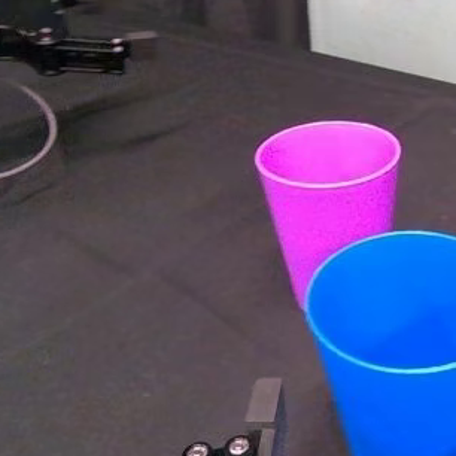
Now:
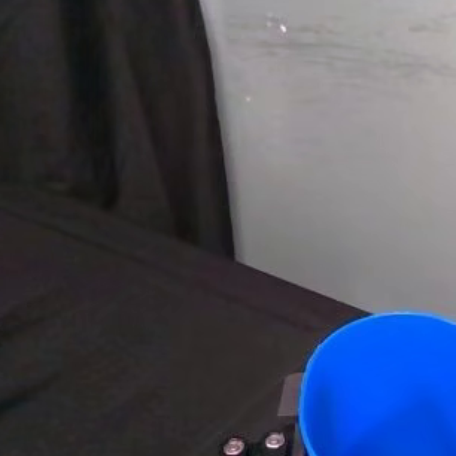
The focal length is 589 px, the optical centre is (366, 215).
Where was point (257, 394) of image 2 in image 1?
hidden
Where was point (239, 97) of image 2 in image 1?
out of view
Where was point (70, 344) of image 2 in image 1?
[198, 102]
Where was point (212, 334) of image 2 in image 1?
[325, 98]
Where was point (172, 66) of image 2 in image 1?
out of view
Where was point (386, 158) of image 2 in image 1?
out of view
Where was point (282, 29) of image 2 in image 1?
out of view
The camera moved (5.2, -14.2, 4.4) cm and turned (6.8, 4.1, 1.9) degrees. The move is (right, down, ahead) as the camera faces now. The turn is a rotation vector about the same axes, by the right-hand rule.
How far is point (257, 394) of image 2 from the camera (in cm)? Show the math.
Same point in image 1: hidden, so can't triangulate
Depth ~ 42.8 cm
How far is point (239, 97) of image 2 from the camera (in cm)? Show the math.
Same point in image 1: out of view, so can't triangulate
Depth ~ 92.3 cm
